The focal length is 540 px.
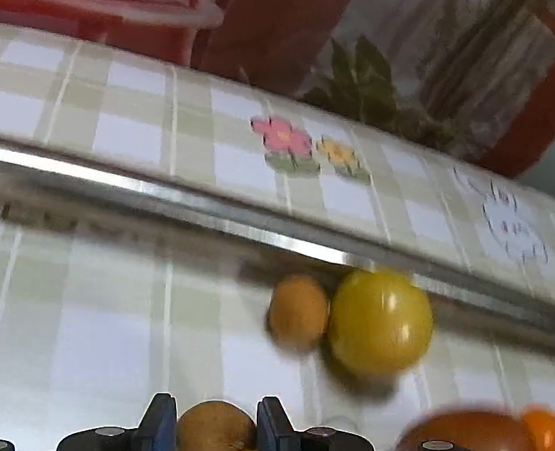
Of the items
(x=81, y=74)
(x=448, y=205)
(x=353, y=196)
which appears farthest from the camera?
(x=448, y=205)

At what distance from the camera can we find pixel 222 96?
34.1cm

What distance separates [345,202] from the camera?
0.320 meters

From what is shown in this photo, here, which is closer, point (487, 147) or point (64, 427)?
point (64, 427)

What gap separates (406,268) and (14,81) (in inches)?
9.08

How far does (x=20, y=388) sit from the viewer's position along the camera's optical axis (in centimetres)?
16.3

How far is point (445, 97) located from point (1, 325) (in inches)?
23.07

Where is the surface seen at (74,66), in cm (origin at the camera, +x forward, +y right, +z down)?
(29.6, -11.9, -9.8)

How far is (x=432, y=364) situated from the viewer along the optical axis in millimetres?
264

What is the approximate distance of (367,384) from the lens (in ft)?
0.774

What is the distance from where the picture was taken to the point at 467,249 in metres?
0.352

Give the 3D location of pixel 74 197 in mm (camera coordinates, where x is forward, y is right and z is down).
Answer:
(207, -82, -13)

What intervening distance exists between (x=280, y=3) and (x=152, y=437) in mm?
487

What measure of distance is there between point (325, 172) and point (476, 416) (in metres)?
0.186

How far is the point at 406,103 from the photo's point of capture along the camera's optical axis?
62.9cm

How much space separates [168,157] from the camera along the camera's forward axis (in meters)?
0.275

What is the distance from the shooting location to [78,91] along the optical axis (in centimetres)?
28.1

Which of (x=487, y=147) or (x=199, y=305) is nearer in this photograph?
(x=199, y=305)

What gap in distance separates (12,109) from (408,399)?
0.246 metres

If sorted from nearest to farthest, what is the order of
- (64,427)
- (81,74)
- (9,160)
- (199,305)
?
1. (64,427)
2. (9,160)
3. (199,305)
4. (81,74)

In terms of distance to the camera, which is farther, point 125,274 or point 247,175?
point 247,175

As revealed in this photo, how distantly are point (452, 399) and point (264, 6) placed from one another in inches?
16.28

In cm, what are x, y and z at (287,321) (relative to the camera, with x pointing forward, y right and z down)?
(21.9, 0.5, 3.9)
